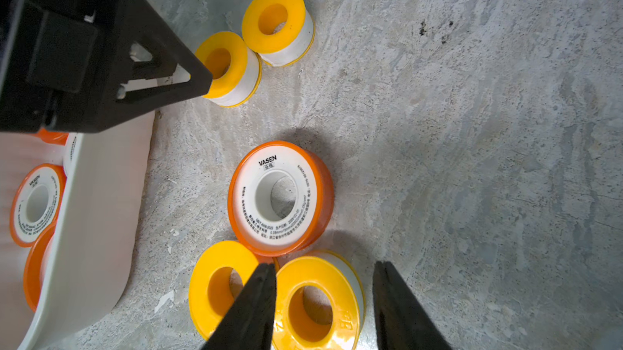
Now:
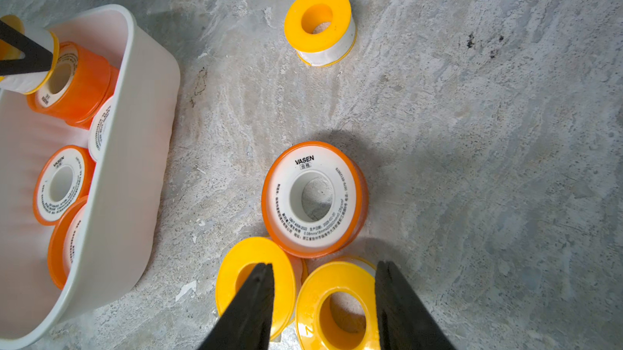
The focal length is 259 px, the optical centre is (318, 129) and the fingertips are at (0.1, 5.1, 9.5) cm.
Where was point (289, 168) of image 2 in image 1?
[253, 170]
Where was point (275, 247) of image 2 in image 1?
[243, 249]
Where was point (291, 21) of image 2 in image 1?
[249, 24]
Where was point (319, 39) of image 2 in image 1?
[277, 39]
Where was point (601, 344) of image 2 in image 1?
[554, 309]
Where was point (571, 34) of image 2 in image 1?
[515, 14]
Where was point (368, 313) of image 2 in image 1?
[334, 303]
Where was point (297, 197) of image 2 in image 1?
[265, 198]
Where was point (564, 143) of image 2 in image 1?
[513, 120]
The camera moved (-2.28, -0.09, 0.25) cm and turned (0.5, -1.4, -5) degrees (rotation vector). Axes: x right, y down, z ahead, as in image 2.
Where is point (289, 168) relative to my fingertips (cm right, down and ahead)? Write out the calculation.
Match in image 1: (253, 170)
Lens distortion: small
Without the rotation = (253, 170) rotated by (-0.5, 1.4, 5) degrees = (256, 167)
Shift in x = 256 − 289 = -33 px
Pixels from centre = 256 − 318 = -62 px
Depth = (focal length × move right − pixels from centre × move ahead) ÷ shift = (259 × (-2.28) − (-62) × 0.25) ÷ (-33) = (-590.52 − (-15.5)) ÷ (-33) = -575.02 ÷ (-33) = 17.4 cm
Right of the camera = (x − centre x) × depth ÷ focal length = (289 − 318) × 17.4 ÷ 259 = -1.9 cm
Down from the camera = (y − centre y) × depth ÷ focal length = (168 − 129) × 17.4 ÷ 259 = 2.6 cm
From the fingertips = (right, down, depth) − fingertips = (-1.9, 2.6, 17.4) − (0.1, 5.1, 9.5) = (-2.0, -2.5, 7.9) cm
Between the fingers? no
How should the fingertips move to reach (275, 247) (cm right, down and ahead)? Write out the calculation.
Match in image 1: (243, 249)
Lens distortion: small
Without the rotation = (243, 249) rotated by (-0.5, 1.4, 5) degrees = (239, 244)
Shift in x = 239 − 275 = -36 px
Pixels from centre = 239 − 318 = -79 px
Depth = (focal length × move right − pixels from centre × move ahead) ÷ shift = (259 × (-2.28) − (-79) × 0.25) ÷ (-36) = (-590.52 − (-19.75)) ÷ (-36) = -570.77 ÷ (-36) = 15.9 cm
Right of the camera ≈ -2.7 cm
Down from the camera ≈ 6.8 cm
From the fingertips = (right, down, depth) − fingertips = (-2.7, 6.8, 15.9) − (0.1, 5.1, 9.5) = (-2.8, 1.7, 6.4) cm
Between the fingers? no
